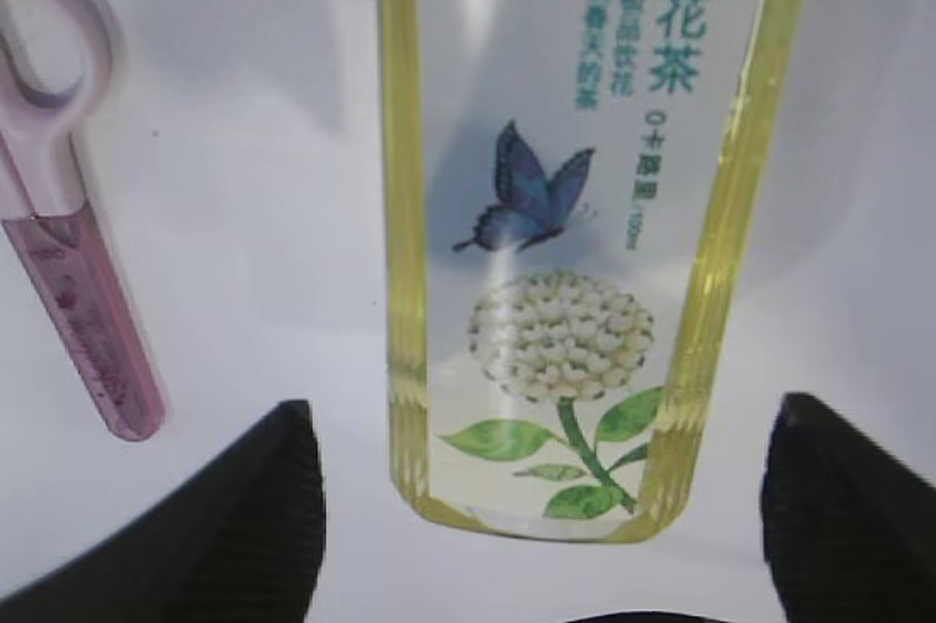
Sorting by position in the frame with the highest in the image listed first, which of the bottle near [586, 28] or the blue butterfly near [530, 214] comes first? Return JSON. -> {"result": "the bottle"}
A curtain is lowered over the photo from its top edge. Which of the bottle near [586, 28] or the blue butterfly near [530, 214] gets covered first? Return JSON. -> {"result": "the bottle"}
